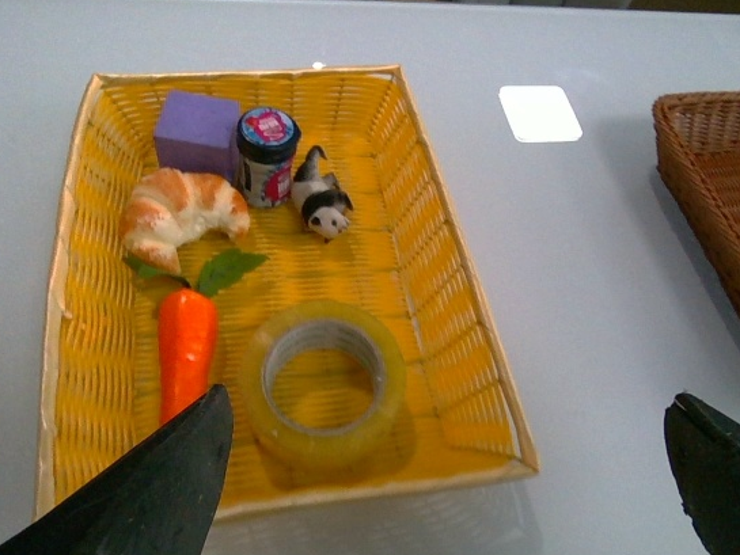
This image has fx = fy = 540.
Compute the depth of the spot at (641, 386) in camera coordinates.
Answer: 438mm
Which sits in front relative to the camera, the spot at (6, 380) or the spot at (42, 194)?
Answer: the spot at (6, 380)
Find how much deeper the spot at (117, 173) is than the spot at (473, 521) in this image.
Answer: 97mm
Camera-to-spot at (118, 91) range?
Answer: 473mm
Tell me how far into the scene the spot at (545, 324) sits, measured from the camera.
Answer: 460mm
